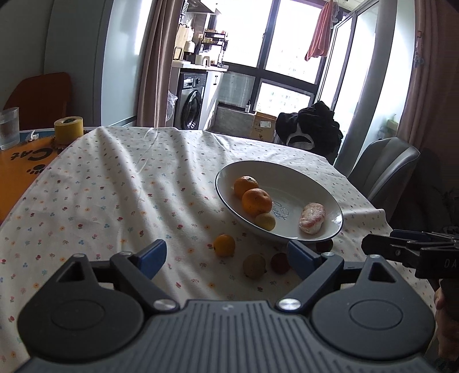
<question>The small orange citrus located at <224, 244> less wide than 1 cm?
Options: No | Yes</question>
<answer>No</answer>
